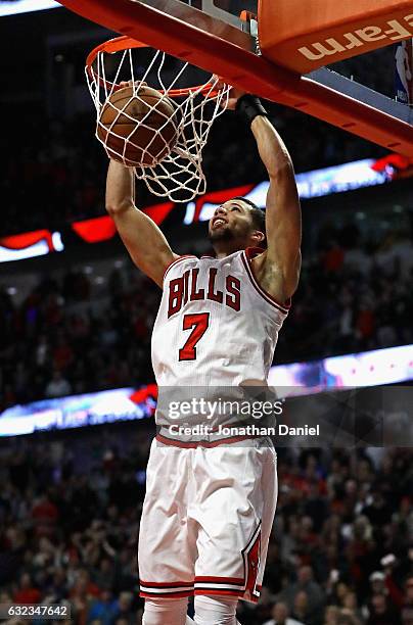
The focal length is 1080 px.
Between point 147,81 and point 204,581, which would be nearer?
point 204,581

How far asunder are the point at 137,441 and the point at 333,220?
5.15m

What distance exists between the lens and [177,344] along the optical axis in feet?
14.0

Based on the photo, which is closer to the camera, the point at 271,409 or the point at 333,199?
the point at 271,409

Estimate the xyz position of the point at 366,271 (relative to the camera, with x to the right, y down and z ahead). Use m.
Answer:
(2.38, -0.62, 16.06)

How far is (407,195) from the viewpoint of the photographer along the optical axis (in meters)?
17.3

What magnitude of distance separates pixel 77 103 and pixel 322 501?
34.7ft

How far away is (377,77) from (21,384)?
1238 cm

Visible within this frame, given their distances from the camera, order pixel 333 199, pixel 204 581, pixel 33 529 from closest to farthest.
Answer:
pixel 204 581, pixel 33 529, pixel 333 199

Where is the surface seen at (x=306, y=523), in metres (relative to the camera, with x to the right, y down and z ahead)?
(0.98, 2.07, 10.58)

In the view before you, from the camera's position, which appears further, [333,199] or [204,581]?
[333,199]

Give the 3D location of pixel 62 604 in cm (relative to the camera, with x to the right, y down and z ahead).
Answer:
(-139, 282, 1041)

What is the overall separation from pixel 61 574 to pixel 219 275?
755 cm

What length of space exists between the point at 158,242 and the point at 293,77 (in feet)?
3.04

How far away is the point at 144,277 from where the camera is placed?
1741cm

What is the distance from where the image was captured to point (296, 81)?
4.37 m

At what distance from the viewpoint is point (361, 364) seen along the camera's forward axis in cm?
1429

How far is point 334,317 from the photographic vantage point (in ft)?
49.0

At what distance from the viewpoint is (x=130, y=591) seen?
10430 mm

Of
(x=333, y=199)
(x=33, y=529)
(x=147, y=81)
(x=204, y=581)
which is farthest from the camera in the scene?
(x=333, y=199)

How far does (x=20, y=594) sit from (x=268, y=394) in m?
7.46

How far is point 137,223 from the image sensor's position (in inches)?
187

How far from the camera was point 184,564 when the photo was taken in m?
4.09
